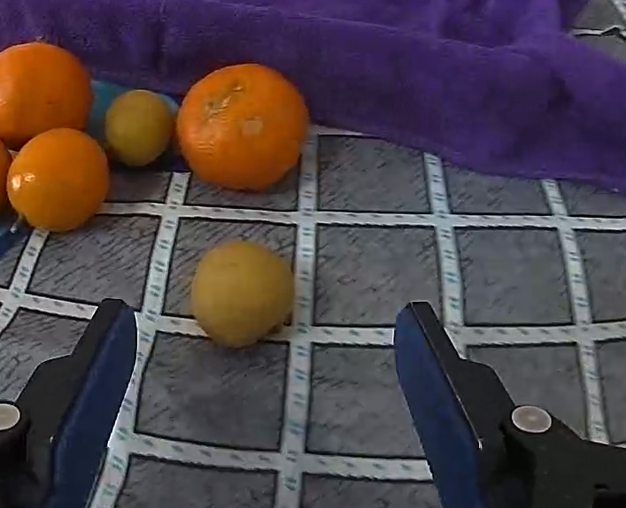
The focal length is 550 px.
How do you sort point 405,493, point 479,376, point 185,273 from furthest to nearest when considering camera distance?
point 185,273 → point 405,493 → point 479,376

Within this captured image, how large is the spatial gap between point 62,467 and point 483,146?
0.517 feet

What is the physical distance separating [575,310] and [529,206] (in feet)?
0.13

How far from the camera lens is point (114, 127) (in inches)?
6.53

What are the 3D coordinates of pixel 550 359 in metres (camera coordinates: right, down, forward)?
(0.068, 0.032, 0.144)

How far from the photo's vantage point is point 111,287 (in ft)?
0.49

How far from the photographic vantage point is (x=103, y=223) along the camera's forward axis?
0.538 ft

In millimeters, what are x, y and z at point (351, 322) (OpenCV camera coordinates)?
(11, 19, 149)

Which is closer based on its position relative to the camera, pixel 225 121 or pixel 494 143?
pixel 225 121

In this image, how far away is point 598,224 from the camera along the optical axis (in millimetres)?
170

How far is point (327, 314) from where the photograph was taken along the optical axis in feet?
0.49

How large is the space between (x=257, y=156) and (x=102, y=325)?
7.7 cm

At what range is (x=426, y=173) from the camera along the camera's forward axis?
180 millimetres

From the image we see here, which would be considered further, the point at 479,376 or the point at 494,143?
the point at 494,143

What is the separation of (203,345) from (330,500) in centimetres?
5.3

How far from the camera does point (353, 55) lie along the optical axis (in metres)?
0.17

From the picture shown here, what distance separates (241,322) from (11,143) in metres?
0.10

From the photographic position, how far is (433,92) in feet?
0.56

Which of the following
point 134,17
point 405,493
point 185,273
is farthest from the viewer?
point 134,17

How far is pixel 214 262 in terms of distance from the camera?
13.8 cm

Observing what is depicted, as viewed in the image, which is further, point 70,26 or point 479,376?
point 70,26

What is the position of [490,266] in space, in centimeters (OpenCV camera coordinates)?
(5.4, 0.5, 16.0)

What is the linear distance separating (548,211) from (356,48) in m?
0.09
